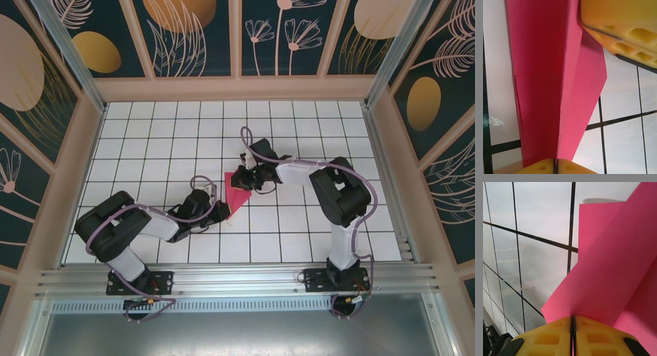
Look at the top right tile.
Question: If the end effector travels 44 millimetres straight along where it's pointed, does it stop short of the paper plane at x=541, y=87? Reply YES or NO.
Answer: NO

